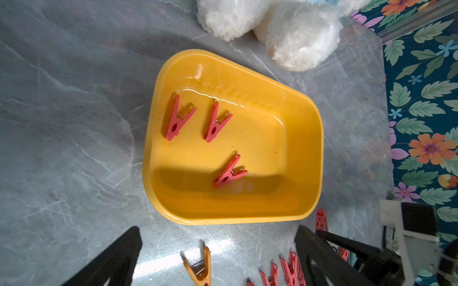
<question>Is the hand placed to the right of the white plush bear seen at <298, 27>?
a. Yes b. No</question>
<answer>b</answer>
<question>Can you tell me which way the gripper should slide sideways to avoid the orange clothespin seen at <199, 277>?
a. right b. left</question>
<answer>a</answer>
<question>Is a 30 cm forward movement of the gripper going to undershoot the white plush bear seen at <298, 27> with the fingertips?
a. Yes b. No</question>
<answer>b</answer>
